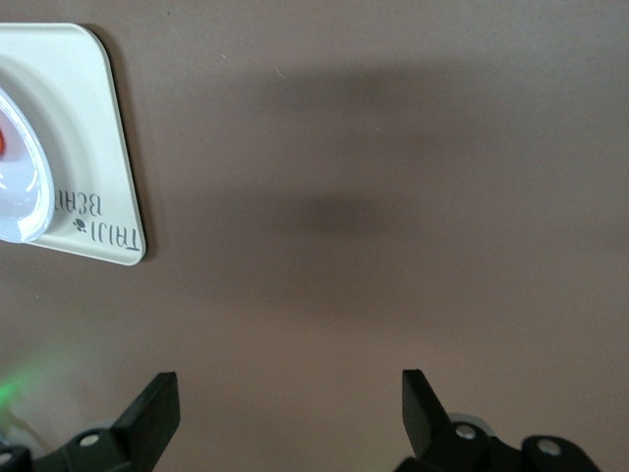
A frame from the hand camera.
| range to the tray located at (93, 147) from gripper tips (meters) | 0.388 |
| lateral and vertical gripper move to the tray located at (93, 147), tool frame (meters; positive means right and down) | [-0.237, -0.129] |
